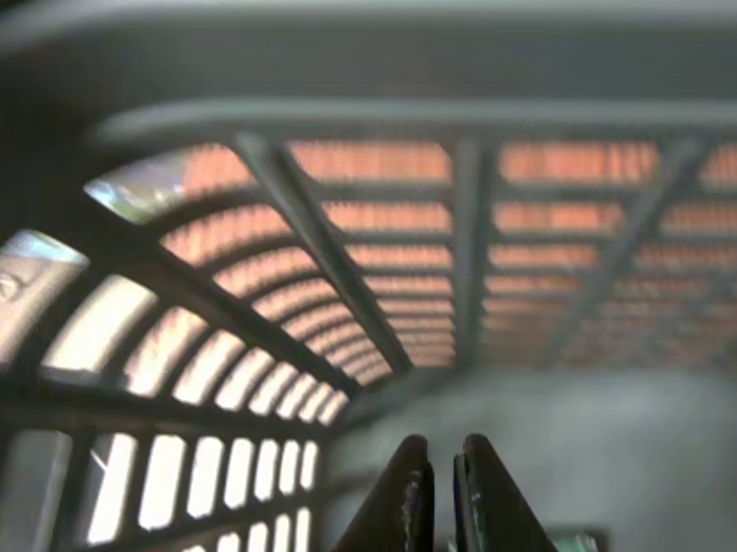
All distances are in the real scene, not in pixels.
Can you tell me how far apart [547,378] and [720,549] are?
0.112 m

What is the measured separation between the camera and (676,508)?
0.260 m

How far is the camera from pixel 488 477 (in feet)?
0.256

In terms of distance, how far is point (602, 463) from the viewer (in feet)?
0.889

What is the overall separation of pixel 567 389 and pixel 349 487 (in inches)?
4.72

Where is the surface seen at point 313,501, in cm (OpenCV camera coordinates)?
(-2.5, 10.6, 27.5)

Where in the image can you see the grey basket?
(470, 180)

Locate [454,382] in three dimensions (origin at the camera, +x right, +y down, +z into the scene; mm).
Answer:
(45, 55, 292)

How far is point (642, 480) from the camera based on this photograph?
0.871 feet

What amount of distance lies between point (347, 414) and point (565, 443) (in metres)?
0.111

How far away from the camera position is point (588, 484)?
269 millimetres

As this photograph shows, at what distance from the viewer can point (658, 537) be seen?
258 millimetres

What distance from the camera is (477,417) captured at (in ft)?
0.937

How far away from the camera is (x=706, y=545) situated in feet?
0.832
